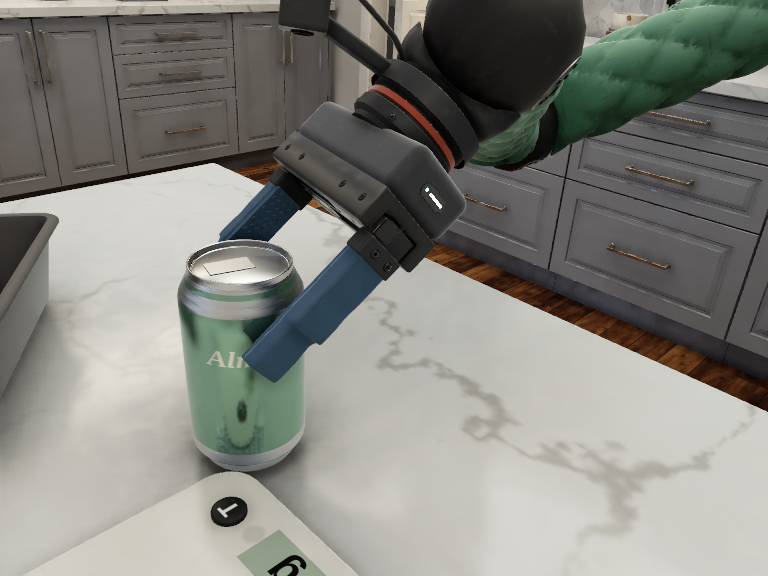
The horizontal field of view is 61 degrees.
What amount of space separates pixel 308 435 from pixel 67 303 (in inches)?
10.26

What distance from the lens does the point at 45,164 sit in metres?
3.03

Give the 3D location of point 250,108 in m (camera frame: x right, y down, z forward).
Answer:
(-0.756, -1.017, 3.688)

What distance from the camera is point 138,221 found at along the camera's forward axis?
0.69m

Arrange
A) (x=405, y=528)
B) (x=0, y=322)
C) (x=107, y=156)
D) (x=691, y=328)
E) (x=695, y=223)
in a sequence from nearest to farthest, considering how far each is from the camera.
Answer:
(x=405, y=528), (x=0, y=322), (x=695, y=223), (x=691, y=328), (x=107, y=156)

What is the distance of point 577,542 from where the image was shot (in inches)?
13.38

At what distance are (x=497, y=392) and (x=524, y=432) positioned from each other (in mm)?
43

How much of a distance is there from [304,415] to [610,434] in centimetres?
19.7

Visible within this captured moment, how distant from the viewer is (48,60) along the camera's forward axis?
2.84 meters

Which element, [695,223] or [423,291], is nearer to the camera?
[423,291]

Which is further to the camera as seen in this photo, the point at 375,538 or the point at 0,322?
the point at 0,322

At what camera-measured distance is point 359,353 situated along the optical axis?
0.49 m

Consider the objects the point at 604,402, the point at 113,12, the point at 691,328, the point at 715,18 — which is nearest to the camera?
the point at 604,402

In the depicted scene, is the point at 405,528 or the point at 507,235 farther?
the point at 507,235

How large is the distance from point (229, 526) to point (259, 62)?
11.917ft

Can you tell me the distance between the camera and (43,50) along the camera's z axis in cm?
284.9

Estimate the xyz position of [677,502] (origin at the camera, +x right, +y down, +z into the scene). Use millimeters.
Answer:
(166, 121, 369)

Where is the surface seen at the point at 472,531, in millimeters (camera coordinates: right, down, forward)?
(47, 128, 343)

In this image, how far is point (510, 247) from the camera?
2.65m

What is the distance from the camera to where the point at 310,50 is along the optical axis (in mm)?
3832

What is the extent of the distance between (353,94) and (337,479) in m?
3.82

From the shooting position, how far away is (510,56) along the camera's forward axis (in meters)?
0.33

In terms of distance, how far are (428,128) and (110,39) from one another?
125.41 inches
